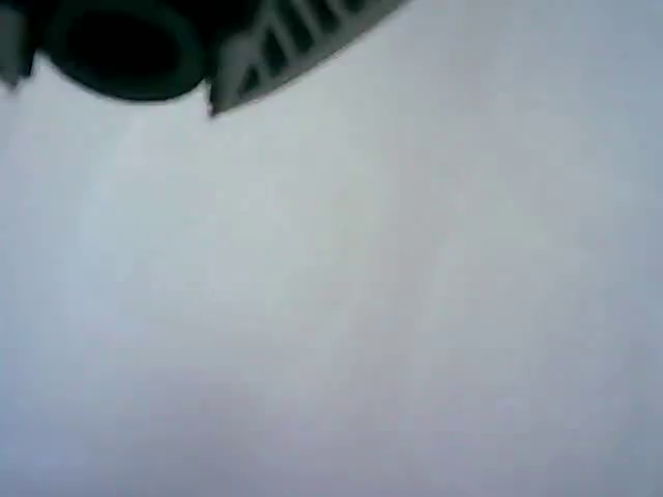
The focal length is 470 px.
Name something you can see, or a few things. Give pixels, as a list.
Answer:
- black sleeve (124, 47)

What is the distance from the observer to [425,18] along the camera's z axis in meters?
0.191
